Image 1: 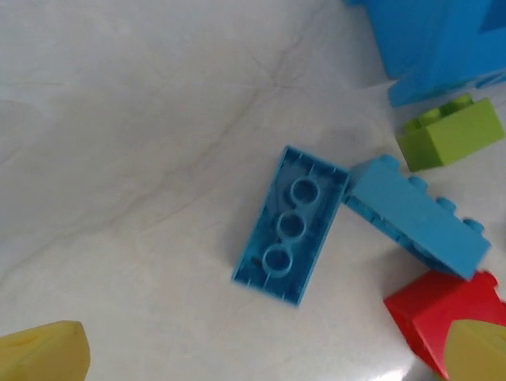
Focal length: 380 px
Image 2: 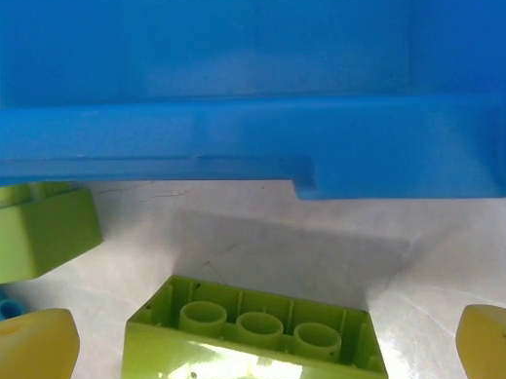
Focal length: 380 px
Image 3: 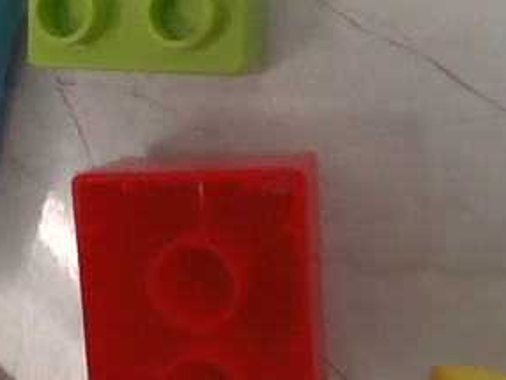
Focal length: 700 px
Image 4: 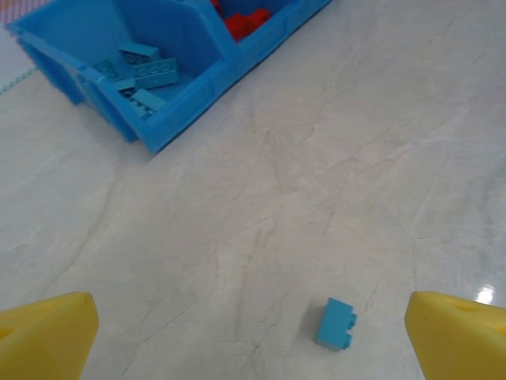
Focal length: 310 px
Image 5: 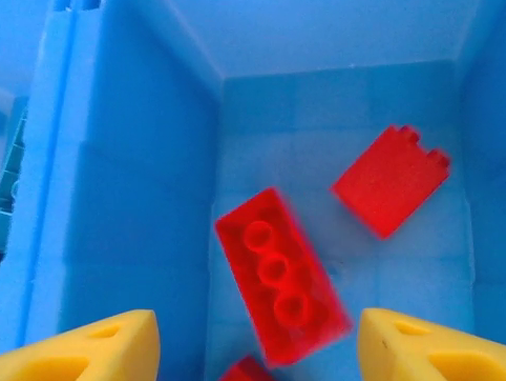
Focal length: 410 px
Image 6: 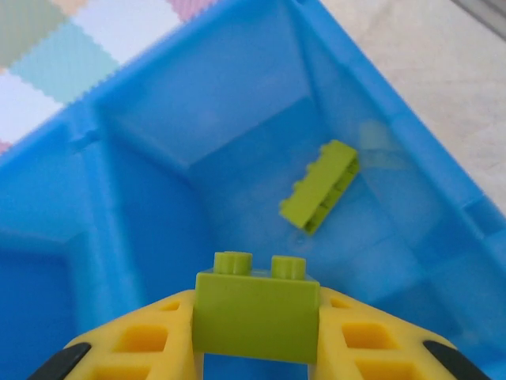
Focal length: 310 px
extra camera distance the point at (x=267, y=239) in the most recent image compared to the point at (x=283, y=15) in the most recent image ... 2.1 inches.
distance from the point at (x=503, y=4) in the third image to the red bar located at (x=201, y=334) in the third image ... 2.5 inches.
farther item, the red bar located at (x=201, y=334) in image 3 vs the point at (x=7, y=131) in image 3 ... The point at (x=7, y=131) in image 3.
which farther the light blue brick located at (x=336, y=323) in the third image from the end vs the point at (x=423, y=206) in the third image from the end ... The point at (x=423, y=206) in the third image from the end.
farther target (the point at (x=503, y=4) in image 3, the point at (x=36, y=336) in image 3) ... The point at (x=36, y=336) in image 3.
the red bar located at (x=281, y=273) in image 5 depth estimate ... 6.2 inches.
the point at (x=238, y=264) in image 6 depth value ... 3.3 inches.
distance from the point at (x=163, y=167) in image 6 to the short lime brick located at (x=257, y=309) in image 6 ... 7.3 inches.
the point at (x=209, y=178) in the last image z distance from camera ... 10.8 inches.
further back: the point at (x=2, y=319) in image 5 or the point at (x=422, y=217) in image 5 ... The point at (x=422, y=217) in image 5.
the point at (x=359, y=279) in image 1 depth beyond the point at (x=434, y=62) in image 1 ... 2.3 inches.
